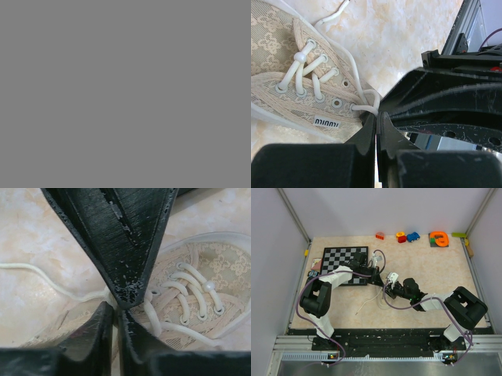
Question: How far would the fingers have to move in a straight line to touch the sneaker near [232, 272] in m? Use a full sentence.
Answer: The sneaker near [232, 272] sits 0.115 m from the gripper's fingertips.

